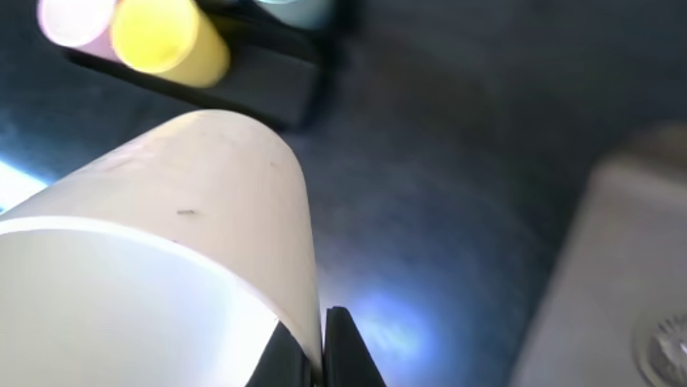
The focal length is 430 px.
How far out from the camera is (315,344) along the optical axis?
8.2 centimetres

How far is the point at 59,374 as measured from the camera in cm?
10.0

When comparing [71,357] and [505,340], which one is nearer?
[71,357]

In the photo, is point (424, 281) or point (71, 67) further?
point (71, 67)

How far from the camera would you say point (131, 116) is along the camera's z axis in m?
0.424

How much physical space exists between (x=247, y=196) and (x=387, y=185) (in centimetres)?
28.3

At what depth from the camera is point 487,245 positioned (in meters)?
0.362

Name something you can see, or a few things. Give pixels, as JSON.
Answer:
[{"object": "white cup", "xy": [165, 256]}]

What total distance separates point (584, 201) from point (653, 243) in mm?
58

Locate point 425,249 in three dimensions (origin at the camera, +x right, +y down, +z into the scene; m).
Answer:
(0.069, 0.048, 0.370)

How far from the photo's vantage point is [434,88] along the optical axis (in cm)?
37.2

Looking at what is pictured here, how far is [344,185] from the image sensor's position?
0.383 m

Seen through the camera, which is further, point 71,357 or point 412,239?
point 412,239

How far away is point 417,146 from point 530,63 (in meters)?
0.113

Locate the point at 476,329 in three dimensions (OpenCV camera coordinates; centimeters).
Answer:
(10.9, 11.2, 36.1)

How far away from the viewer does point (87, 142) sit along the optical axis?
433 mm

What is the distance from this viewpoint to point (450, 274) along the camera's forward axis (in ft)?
1.200

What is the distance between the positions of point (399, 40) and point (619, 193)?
21.7 centimetres
